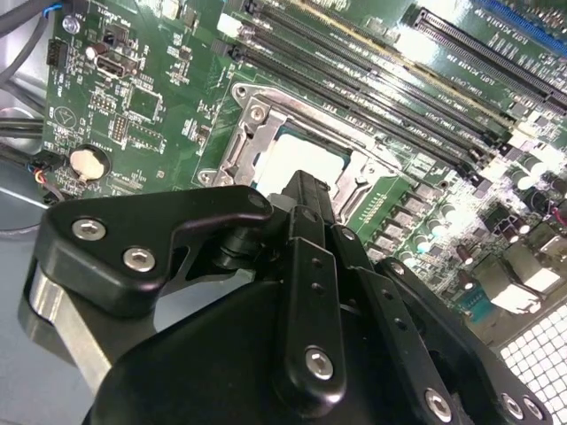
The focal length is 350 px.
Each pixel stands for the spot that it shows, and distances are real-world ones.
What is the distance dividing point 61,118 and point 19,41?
45mm

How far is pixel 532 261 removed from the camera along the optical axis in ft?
0.672

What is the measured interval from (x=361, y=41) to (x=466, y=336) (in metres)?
0.136

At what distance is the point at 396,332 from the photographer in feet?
0.261

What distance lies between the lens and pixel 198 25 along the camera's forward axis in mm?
169

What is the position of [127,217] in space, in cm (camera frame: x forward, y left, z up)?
(7.9, 3.5, -0.2)

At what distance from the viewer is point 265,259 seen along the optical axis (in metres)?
0.112

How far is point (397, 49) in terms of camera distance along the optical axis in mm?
168

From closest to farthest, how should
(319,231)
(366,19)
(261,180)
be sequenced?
1. (319,231)
2. (366,19)
3. (261,180)

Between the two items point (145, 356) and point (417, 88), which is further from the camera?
point (417, 88)

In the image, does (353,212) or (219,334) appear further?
(353,212)

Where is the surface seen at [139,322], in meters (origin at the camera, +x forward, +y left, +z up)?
(0.070, 0.029, -0.023)

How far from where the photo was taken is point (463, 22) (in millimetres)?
160

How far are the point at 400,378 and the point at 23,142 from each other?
0.260 m

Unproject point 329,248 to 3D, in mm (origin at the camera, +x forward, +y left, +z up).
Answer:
(121, -16, -13)

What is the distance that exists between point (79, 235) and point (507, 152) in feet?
0.614

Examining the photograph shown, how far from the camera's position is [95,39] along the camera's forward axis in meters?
0.175

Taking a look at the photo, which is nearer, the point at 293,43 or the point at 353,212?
the point at 293,43

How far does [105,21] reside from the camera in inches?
6.72

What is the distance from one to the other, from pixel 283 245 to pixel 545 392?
0.188 metres

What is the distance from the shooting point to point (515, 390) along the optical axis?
8.3 centimetres

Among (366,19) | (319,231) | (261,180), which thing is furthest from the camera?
(261,180)

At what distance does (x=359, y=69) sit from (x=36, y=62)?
180mm
